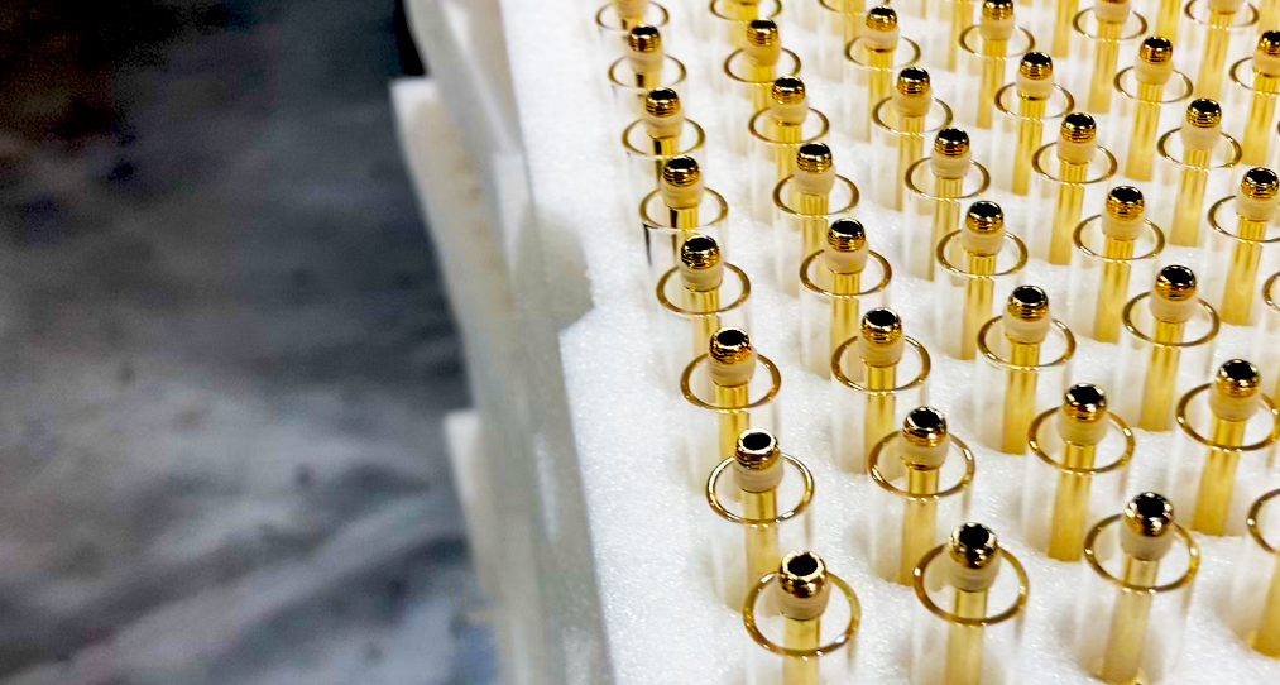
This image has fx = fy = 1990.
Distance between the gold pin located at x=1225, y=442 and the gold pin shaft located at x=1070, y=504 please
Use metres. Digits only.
0.025
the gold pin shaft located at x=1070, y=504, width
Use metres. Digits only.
0.005
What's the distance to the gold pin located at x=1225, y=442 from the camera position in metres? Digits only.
0.301
